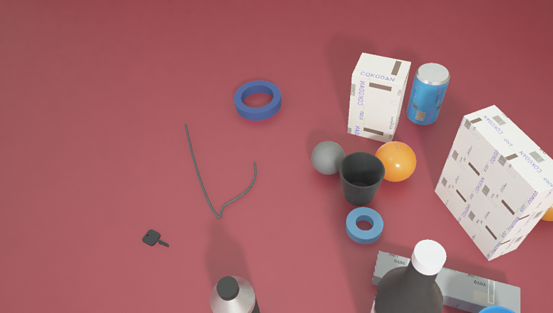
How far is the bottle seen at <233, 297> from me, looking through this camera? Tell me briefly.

Depth: 57.7 centimeters.

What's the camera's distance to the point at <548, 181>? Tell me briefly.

Depth: 56.2 centimeters.

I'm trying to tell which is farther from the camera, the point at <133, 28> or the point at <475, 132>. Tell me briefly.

The point at <133, 28> is the more distant one.

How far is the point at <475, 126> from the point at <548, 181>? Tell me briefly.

~12.3 centimeters

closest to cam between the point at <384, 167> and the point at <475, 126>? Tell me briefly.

The point at <475, 126> is the nearer one.

